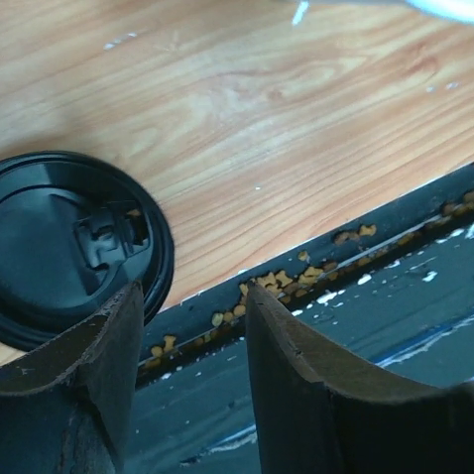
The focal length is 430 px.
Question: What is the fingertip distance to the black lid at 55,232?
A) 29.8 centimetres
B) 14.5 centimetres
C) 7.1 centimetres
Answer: C

